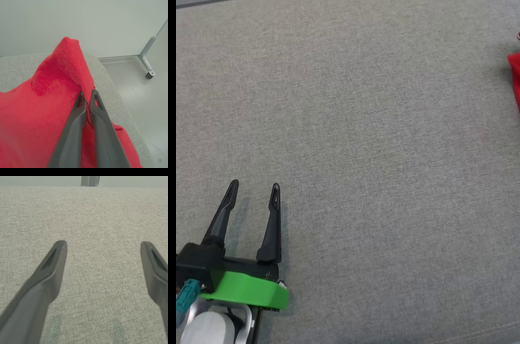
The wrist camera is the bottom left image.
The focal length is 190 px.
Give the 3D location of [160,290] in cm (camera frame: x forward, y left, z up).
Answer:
(7.8, -3.3, -1.3)

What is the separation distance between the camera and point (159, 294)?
3.11 inches

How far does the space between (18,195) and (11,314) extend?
25.8 cm

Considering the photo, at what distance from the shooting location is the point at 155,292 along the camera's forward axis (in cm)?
8.2

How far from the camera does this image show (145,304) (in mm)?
162

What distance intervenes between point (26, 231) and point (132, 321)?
0.480 feet

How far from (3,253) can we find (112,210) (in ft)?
0.545

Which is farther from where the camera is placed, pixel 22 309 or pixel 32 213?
pixel 32 213

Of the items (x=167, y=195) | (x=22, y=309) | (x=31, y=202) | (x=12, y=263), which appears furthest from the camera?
(x=167, y=195)

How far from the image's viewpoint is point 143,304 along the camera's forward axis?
0.162 m

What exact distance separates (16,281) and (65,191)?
0.211m

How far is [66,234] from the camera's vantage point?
0.215m

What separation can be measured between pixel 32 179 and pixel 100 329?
1.859 ft

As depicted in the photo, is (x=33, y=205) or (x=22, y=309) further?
(x=33, y=205)

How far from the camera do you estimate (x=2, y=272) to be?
0.555 feet

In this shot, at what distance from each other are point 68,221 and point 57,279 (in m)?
0.158

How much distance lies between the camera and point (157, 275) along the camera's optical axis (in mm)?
79

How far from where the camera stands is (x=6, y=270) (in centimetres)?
17.1

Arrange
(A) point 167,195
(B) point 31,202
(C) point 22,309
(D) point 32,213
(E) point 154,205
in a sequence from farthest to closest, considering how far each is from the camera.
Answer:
(A) point 167,195, (E) point 154,205, (B) point 31,202, (D) point 32,213, (C) point 22,309

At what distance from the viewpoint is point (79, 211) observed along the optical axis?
0.840 ft

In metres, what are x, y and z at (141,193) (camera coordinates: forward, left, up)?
(0.350, -0.116, 0.135)

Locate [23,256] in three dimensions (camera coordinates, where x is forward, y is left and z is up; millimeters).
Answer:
(184, 59, 3)

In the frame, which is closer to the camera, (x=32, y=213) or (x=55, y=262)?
(x=55, y=262)
